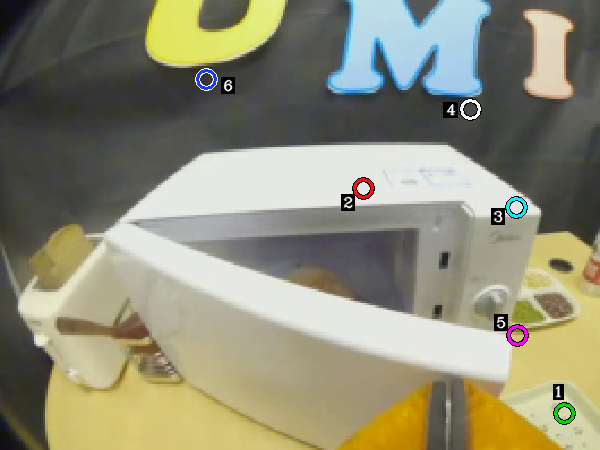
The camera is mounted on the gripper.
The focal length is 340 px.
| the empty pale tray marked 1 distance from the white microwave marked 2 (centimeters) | 40.9 |
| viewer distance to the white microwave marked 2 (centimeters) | 33.9 |
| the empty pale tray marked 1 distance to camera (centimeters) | 25.8 |
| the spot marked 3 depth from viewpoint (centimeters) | 27.3 |
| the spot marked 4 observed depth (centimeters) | 66.7 |
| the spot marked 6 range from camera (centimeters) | 61.3 |
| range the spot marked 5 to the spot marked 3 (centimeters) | 29.2 |
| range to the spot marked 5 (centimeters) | 41.6 |
